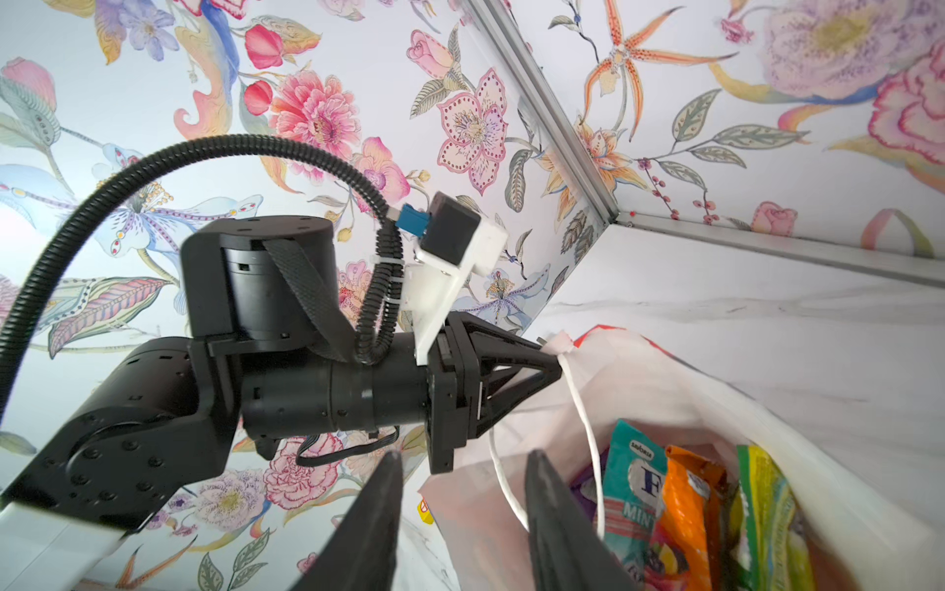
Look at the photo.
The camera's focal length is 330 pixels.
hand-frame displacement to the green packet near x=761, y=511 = 20.1 centimeters right, 14.0 centimeters down, 7.4 centimeters forward
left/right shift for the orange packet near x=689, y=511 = 15.1 centimeters right
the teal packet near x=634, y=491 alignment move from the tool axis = 14.2 centimeters right, 17.9 centimeters down
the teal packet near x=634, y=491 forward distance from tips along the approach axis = 11.2 centimeters
